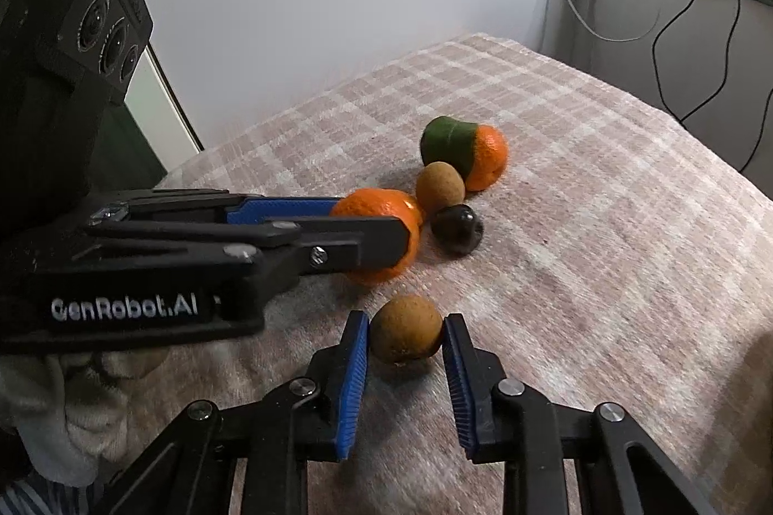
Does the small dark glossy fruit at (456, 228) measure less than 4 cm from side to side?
Yes

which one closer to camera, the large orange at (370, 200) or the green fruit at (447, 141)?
Comparing the large orange at (370, 200) with the green fruit at (447, 141), the nearer to the camera is the large orange.

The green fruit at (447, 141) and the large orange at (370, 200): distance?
The distance separating the green fruit at (447, 141) and the large orange at (370, 200) is roughly 6.0 cm.

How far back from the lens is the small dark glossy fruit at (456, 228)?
The camera is separated from the small dark glossy fruit at (456, 228) by 15.8 cm.

